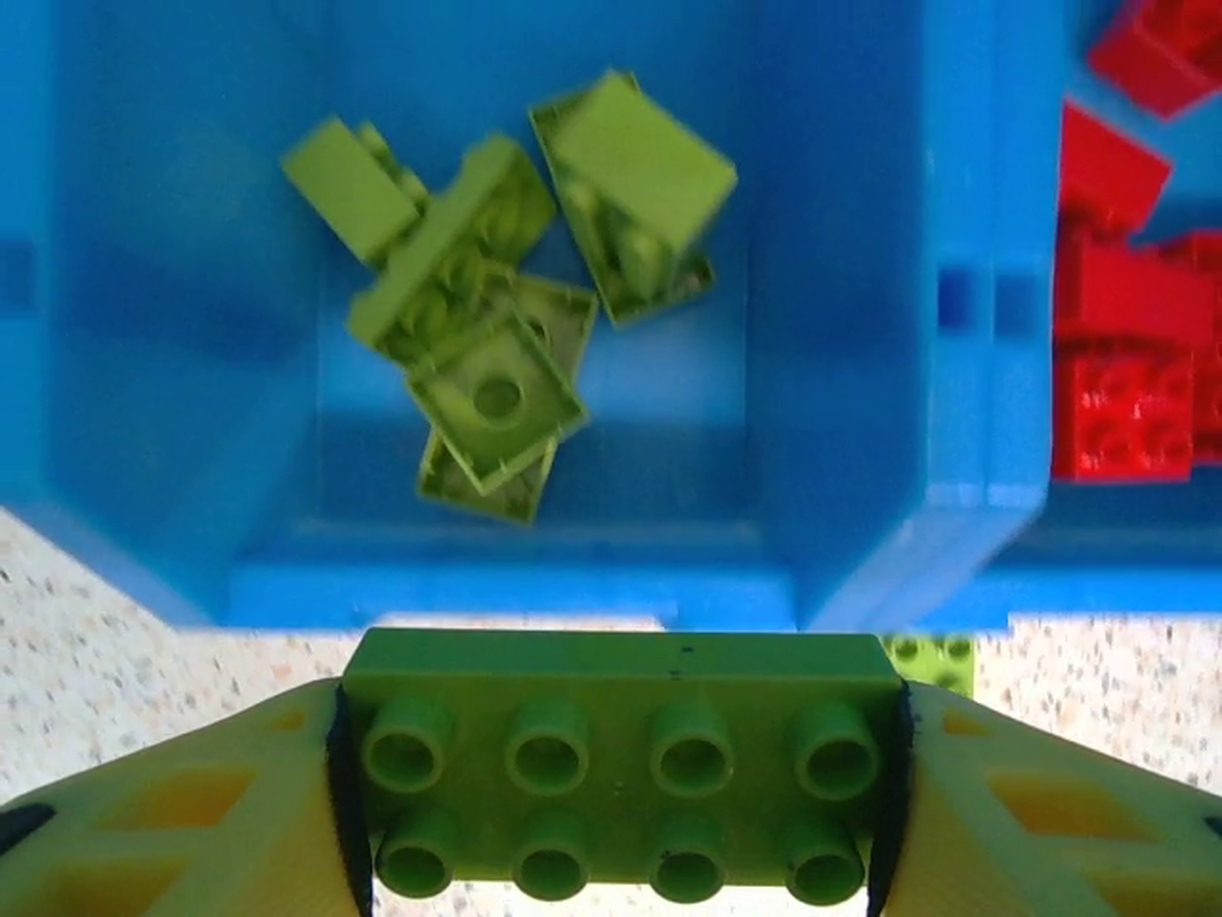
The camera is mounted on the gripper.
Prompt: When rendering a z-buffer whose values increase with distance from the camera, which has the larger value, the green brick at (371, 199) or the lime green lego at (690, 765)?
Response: the green brick

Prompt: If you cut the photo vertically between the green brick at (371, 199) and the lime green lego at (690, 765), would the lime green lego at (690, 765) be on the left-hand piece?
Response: no

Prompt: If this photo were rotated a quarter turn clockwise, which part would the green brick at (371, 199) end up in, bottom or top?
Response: top

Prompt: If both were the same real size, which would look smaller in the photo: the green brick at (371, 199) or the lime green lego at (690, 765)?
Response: the green brick

